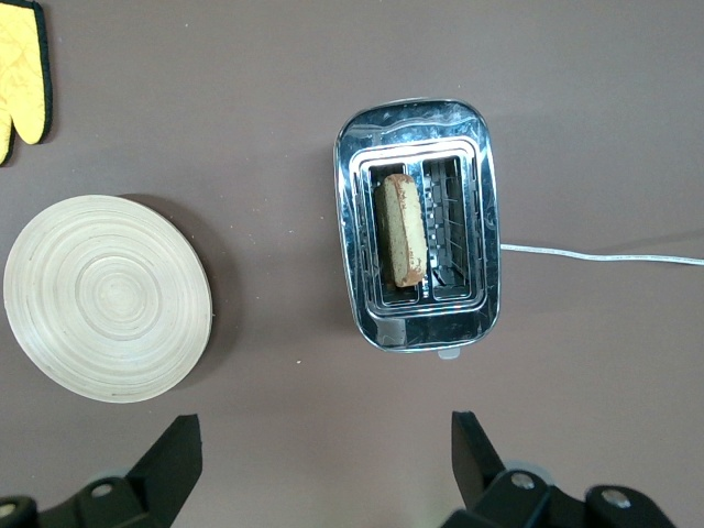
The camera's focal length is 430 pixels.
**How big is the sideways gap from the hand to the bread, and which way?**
right 59 mm

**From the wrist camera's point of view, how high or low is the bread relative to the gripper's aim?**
up 49 mm

